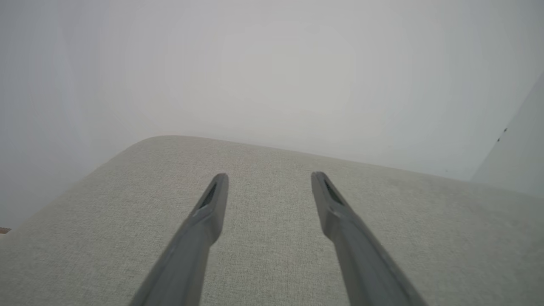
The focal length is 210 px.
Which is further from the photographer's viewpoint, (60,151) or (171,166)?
(60,151)

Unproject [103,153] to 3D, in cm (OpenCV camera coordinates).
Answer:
(-58.2, 3.0, 71.2)

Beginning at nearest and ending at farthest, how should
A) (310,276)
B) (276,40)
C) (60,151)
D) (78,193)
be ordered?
(310,276) < (78,193) < (276,40) < (60,151)

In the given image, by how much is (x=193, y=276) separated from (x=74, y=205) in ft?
1.086

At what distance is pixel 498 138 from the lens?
2.113 ft

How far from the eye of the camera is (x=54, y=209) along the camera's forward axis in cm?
26.6

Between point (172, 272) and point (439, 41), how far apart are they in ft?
2.375

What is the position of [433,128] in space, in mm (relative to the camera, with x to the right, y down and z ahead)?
(500, -49, 636)

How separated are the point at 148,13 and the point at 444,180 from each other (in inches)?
32.49

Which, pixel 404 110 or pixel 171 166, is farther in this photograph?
pixel 404 110

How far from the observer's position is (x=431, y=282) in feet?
0.756

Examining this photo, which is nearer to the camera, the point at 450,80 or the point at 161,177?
the point at 161,177

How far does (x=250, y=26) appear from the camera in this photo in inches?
20.70

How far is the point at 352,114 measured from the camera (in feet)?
2.044

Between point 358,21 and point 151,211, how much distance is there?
0.592m

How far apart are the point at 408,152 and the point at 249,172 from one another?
0.565m

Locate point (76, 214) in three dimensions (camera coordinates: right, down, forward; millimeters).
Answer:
(-255, 91, 262)

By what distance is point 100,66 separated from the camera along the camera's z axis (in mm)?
583

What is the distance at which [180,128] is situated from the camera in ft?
2.157

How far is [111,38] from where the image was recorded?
549 millimetres

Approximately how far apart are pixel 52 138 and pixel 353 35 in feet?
3.113

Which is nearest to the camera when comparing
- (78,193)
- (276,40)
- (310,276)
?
(310,276)

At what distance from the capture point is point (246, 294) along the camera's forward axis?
0.655ft
